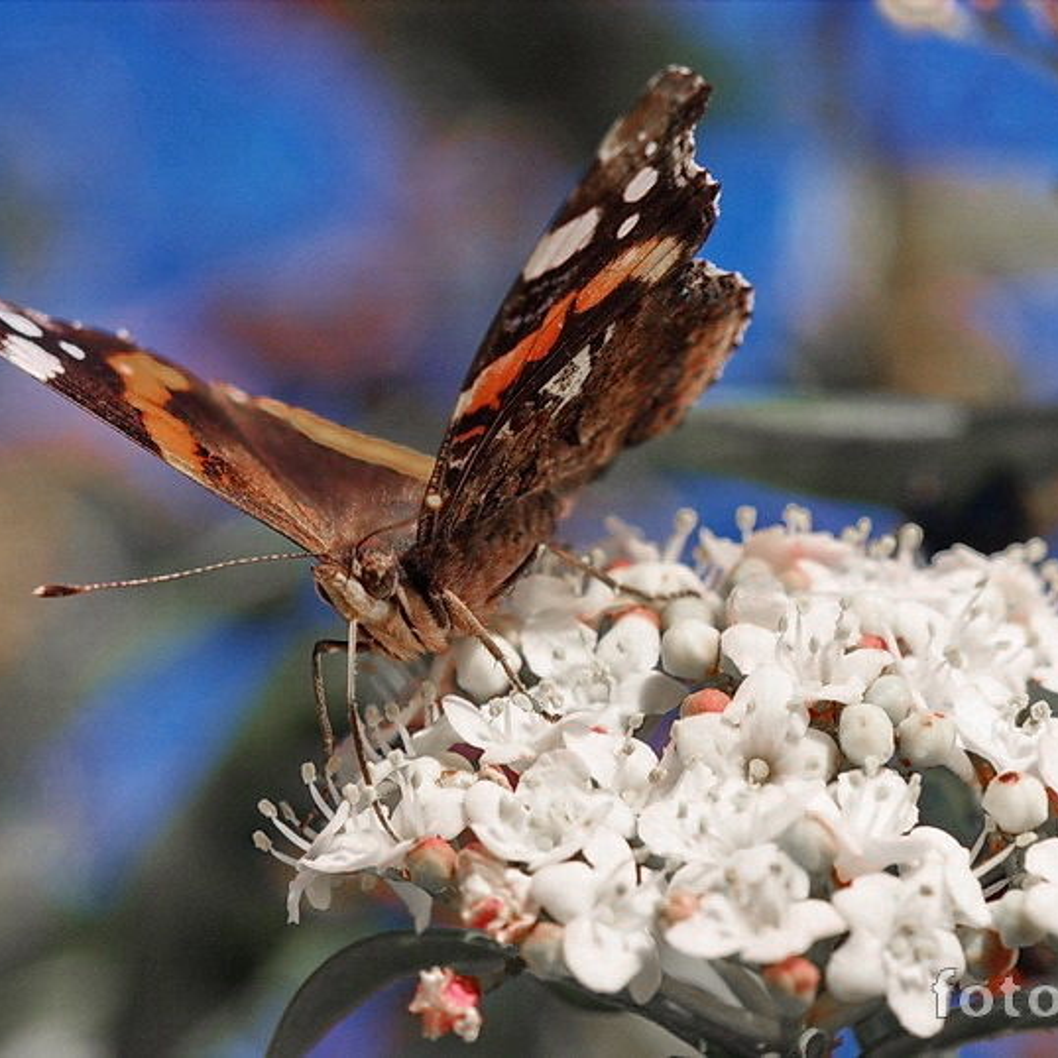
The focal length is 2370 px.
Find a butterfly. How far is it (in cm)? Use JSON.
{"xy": [510, 410], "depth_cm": 15.3}
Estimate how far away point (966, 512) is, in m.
0.199
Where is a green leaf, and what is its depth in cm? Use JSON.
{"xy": [374, 976], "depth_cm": 14.7}
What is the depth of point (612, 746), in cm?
14.6
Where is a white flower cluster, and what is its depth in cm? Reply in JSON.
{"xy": [801, 777], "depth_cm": 14.1}
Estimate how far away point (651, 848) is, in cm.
13.7
